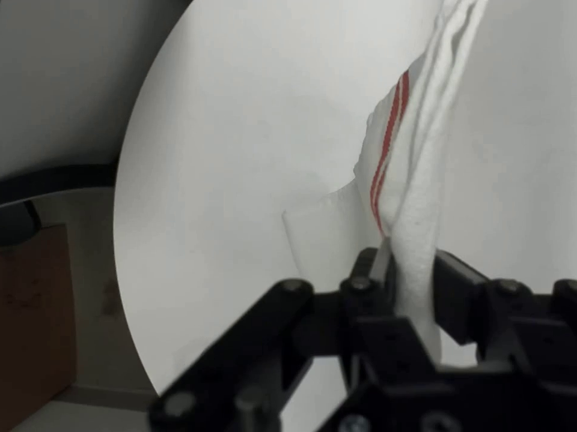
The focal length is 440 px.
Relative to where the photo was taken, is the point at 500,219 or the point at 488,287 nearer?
the point at 488,287

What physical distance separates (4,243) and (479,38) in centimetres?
81.4

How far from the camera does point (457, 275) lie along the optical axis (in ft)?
0.442

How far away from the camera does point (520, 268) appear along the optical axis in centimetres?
51.4

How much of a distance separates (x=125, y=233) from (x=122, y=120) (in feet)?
0.516

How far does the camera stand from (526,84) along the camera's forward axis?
0.493 meters

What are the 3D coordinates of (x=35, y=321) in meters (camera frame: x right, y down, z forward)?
(-0.738, 0.311, 1.350)

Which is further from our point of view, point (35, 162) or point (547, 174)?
point (35, 162)

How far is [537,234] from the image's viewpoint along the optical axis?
50.5 cm

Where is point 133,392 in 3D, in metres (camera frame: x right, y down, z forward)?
(-0.515, 0.592, 1.520)

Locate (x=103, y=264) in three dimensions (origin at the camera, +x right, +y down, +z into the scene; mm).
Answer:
(-608, 160, 1504)

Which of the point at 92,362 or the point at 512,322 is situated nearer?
the point at 512,322

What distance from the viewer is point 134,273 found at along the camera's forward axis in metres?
0.642

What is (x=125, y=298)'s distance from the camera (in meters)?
0.649

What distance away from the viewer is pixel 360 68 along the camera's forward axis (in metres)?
0.535

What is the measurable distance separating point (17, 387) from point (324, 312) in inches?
57.33

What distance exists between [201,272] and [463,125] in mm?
391

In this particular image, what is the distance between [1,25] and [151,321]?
410mm

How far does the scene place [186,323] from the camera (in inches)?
24.80

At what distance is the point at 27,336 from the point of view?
1.325 meters

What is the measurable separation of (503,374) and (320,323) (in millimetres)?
52

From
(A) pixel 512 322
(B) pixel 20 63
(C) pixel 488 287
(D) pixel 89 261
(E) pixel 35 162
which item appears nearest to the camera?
(A) pixel 512 322

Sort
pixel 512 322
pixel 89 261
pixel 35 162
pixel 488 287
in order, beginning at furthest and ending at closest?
1. pixel 89 261
2. pixel 35 162
3. pixel 488 287
4. pixel 512 322
